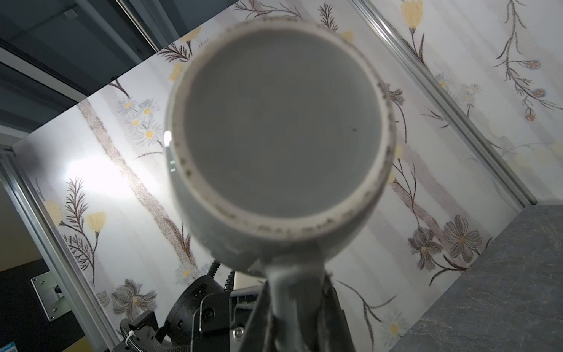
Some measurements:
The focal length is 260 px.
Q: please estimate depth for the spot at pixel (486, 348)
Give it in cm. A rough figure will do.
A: ~46 centimeters
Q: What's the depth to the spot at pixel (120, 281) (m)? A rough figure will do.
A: ~0.68 meters
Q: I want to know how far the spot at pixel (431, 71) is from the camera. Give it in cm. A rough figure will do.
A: ~70 centimeters
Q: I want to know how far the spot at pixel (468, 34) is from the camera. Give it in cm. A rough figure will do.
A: ~55 centimeters
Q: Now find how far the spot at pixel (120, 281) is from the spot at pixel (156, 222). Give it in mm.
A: ~145 millimeters
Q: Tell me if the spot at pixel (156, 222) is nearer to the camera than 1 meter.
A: yep
